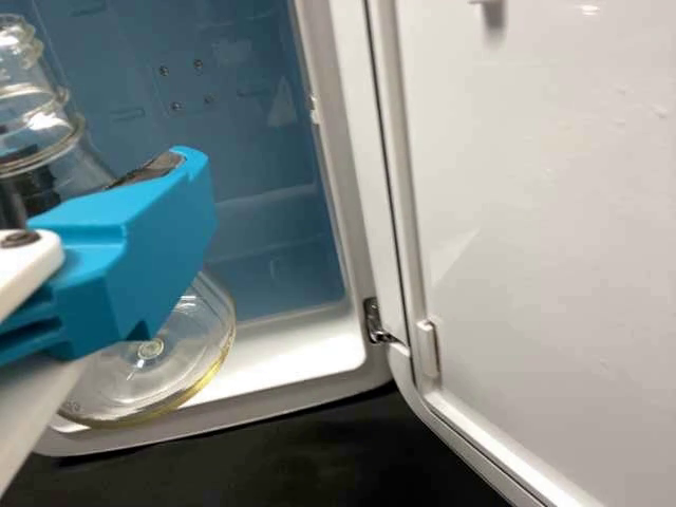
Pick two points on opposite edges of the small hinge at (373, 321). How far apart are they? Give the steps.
True span ~ 2.7 cm
Edge pixels: (364, 302), (385, 342)
Apparent span = sqrt((385 - 364)**2 + (342 - 302)**2) = 45 px
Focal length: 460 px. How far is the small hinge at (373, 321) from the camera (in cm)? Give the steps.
Distance = focal length * true span / apparent span = 460 * 2.7 / 45 = 27.6 cm
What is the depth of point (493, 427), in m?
0.22
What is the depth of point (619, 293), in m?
0.14
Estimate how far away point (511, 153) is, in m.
0.15
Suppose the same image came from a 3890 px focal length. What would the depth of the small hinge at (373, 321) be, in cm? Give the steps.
Distance = focal length * true span / apparent span = 3890 * 2.7 / 45 = 233.4 cm
